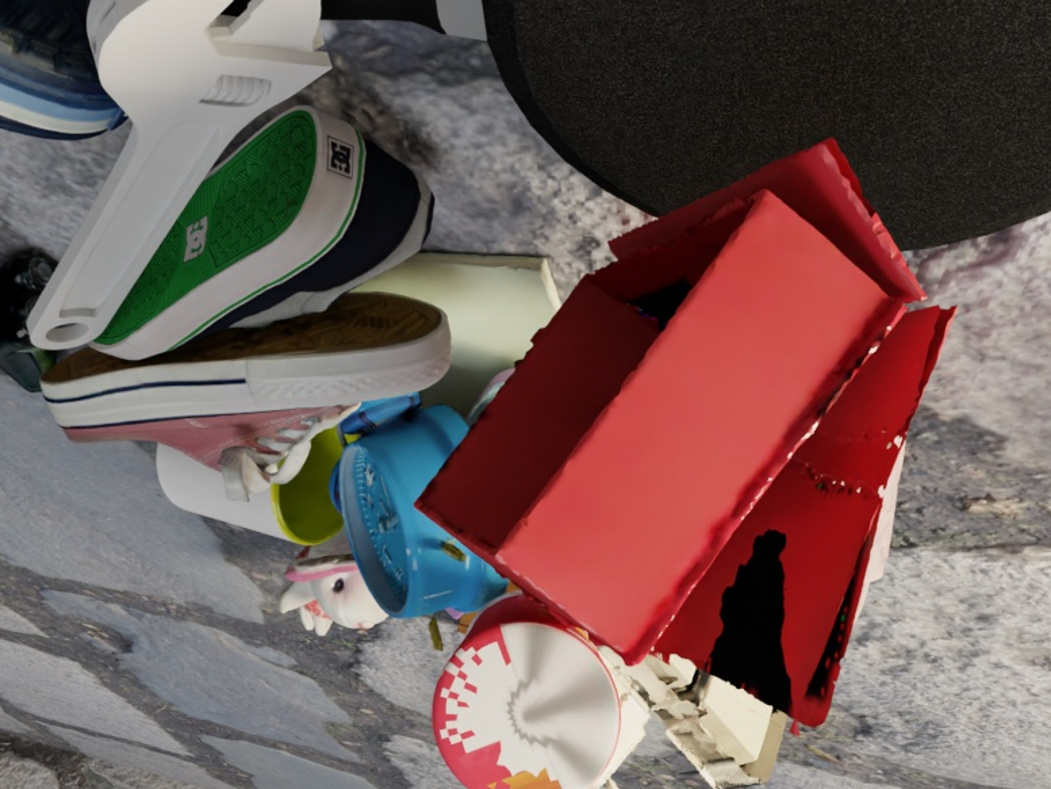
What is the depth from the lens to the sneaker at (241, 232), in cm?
59.1
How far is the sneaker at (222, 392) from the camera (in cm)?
64.2
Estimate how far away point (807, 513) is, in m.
0.606
